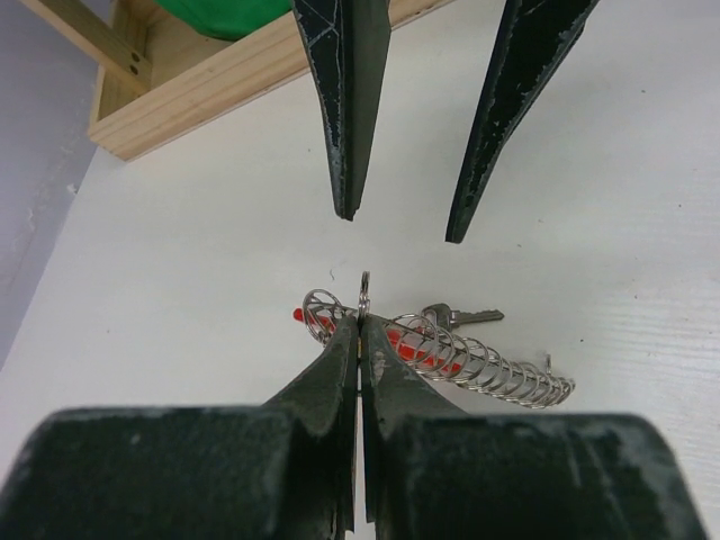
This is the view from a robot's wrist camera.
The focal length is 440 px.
- viewer distance to the surface at x=43, y=37 (metres): 0.522
- depth reading for the surface at x=471, y=377 (metres): 0.179
- depth reading for the surface at x=645, y=43 (metres): 0.292
- range to the surface at x=407, y=107 (metres): 0.359
- which farther the surface at x=115, y=27 or the surface at x=314, y=278: surface at x=115, y=27
- the surface at x=43, y=37 to the surface at x=471, y=377 straight line (metres): 0.639
- 3D dist the surface at x=115, y=27 to the surface at x=645, y=43 (metres): 0.557
- the surface at x=161, y=189 distance from lens (metres): 0.463
